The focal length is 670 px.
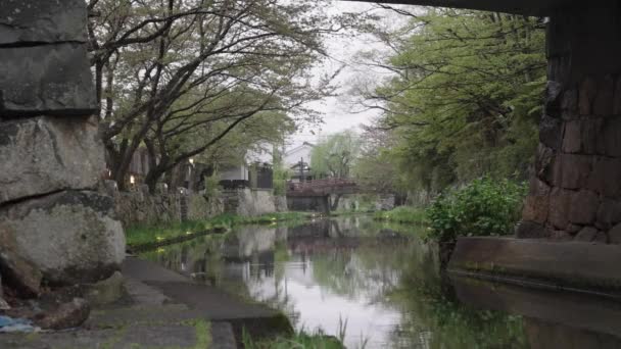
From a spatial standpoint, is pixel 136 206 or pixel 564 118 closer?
pixel 564 118

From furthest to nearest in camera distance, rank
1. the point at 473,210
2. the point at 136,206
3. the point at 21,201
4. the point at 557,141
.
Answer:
the point at 136,206 > the point at 473,210 > the point at 557,141 > the point at 21,201

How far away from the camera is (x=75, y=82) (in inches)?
270

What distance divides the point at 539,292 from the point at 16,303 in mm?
6793

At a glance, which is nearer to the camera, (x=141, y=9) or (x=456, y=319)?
(x=456, y=319)

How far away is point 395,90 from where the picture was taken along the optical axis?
2008 cm

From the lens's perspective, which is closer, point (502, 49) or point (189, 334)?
point (189, 334)

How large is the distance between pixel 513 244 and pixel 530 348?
4.21m

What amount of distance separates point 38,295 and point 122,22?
828 cm

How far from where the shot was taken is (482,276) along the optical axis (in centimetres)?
1105

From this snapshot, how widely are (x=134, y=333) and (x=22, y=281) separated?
1.89 metres

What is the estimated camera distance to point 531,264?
992 centimetres

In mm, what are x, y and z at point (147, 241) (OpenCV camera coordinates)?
(-4357, 1789, 18016)

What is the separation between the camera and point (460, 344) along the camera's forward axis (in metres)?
6.45

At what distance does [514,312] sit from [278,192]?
57.2 meters

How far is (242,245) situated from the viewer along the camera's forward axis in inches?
815

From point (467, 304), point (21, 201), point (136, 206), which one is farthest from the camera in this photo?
point (136, 206)

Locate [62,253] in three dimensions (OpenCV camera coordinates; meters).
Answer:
(-2.49, 0.80, 6.79)

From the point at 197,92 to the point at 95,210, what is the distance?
1527 centimetres

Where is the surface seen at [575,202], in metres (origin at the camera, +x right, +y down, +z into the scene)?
(3.76, 0.40, 9.55)

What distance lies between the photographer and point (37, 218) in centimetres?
666

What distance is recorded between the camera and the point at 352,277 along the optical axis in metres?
11.8

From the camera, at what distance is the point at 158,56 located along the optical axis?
15.0 meters
